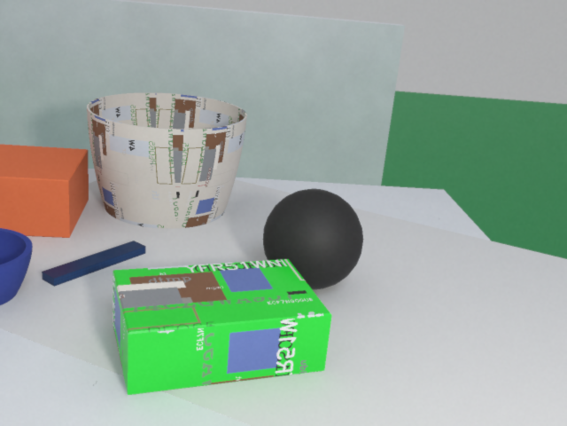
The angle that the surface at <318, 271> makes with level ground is 76 deg.
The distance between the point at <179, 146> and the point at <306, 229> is 5 in.
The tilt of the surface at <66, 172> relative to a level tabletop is 1 deg.
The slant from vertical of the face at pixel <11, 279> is 16 deg.
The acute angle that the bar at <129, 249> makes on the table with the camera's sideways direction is 52 deg.
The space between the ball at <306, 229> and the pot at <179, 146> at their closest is 3 in.
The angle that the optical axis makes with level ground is 21 deg.
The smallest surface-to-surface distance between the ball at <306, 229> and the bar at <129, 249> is 4 in.
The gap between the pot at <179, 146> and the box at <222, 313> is 5 in.
